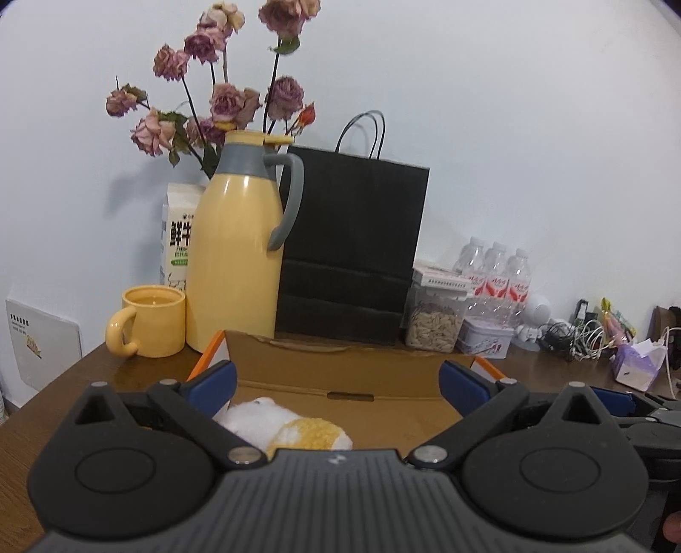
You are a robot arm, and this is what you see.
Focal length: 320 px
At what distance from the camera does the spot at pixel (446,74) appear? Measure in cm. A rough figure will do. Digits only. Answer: 57
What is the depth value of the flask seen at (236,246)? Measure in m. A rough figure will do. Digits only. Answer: 0.39
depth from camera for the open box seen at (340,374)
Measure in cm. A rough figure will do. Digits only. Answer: 37
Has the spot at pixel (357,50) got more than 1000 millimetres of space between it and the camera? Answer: no
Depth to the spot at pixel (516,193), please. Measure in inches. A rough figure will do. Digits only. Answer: 25
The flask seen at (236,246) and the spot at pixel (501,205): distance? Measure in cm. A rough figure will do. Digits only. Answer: 58
